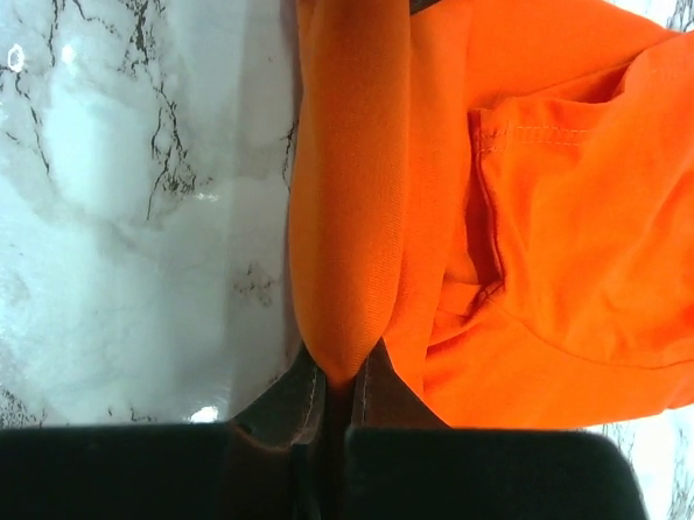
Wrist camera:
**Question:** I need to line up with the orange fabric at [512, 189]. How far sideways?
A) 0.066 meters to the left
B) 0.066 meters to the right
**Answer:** B) 0.066 meters to the right

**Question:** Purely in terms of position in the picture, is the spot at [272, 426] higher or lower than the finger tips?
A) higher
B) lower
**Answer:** B) lower

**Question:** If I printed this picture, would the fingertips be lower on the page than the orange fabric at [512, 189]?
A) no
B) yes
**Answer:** B) yes

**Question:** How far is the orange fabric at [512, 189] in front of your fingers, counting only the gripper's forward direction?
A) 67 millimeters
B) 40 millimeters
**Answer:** A) 67 millimeters

